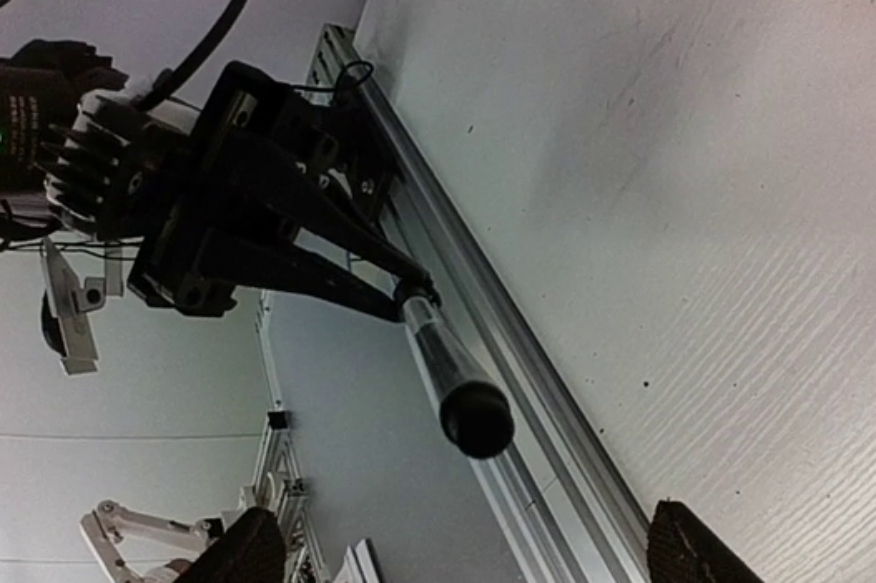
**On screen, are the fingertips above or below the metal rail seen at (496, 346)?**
below

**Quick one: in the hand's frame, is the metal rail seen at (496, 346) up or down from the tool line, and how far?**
down: 0.127 meters

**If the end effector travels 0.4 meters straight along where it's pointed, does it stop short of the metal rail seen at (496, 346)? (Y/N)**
N

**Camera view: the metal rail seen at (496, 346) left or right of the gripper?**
right

